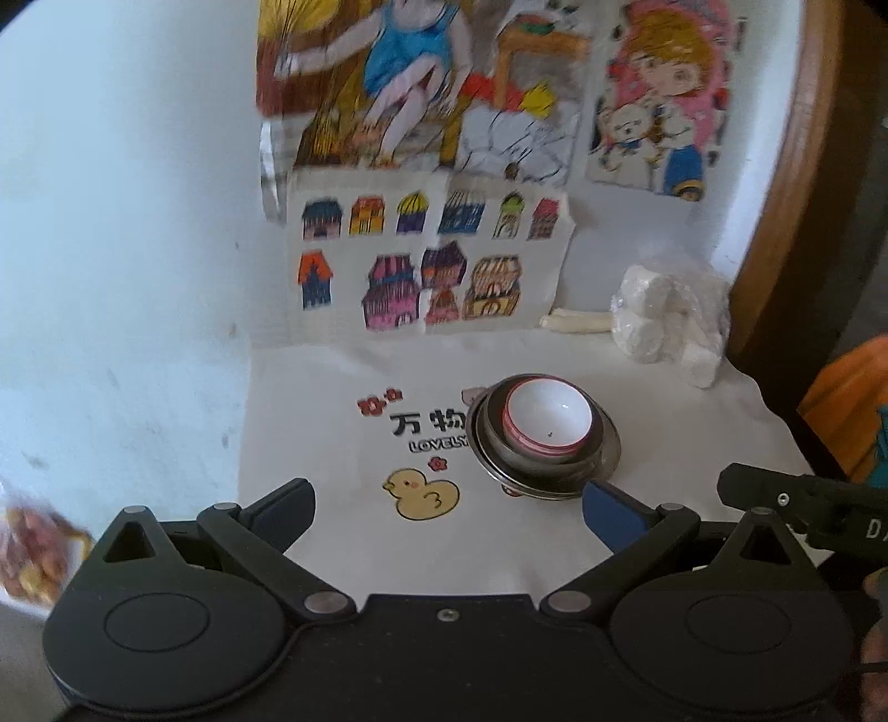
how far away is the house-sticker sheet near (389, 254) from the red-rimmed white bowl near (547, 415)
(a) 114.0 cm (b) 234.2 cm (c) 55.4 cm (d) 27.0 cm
(d)

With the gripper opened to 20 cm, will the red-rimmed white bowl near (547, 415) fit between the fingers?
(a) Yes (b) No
(a)

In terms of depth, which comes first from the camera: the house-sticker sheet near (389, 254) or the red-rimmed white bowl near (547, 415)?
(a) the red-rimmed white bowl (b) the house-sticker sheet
(a)

